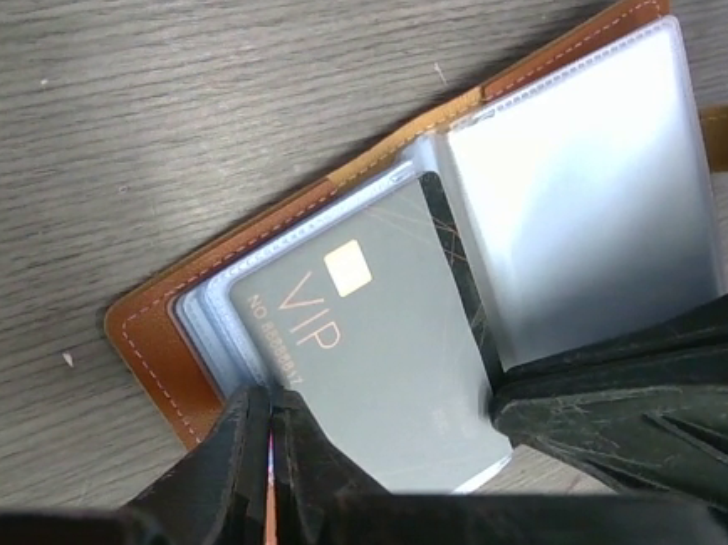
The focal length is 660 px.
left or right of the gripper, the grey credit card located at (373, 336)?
Right, no doubt.
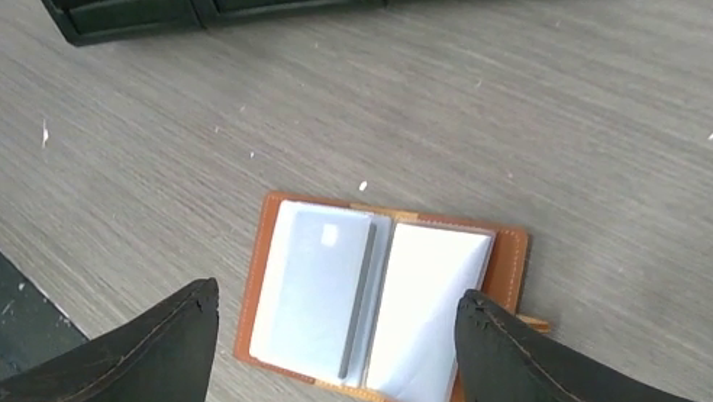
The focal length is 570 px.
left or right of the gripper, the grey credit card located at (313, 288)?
Left, no doubt.
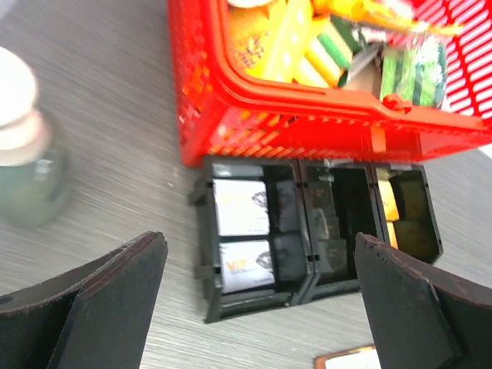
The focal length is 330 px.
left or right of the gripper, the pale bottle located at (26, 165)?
Left, no doubt.
